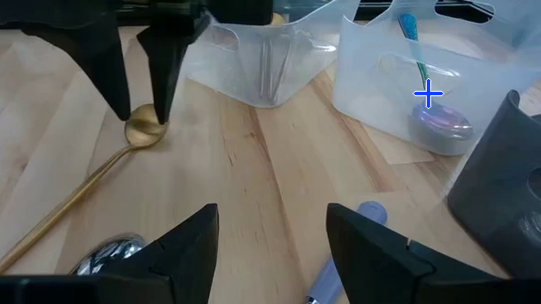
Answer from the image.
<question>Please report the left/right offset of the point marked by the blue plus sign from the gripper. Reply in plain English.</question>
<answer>Looks like 0.124 m right.</answer>
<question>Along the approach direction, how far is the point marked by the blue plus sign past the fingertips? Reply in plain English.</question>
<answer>About 0.127 m along the axis.</answer>
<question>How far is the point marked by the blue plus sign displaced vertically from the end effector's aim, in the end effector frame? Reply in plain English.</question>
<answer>It's 0.028 m up.</answer>
